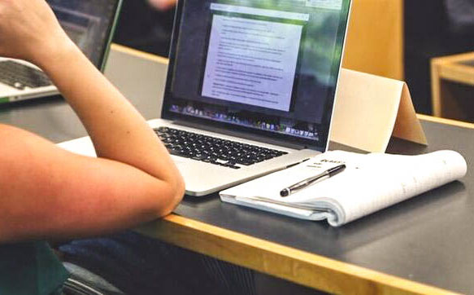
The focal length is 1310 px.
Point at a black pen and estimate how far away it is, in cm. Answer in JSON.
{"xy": [311, 180], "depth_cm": 177.9}
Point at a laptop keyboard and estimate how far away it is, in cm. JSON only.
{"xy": [213, 148], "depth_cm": 198.5}
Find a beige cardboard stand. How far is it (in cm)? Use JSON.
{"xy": [373, 112], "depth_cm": 203.2}
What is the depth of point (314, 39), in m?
2.001
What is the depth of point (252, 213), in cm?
173.2
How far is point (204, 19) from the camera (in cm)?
211.7
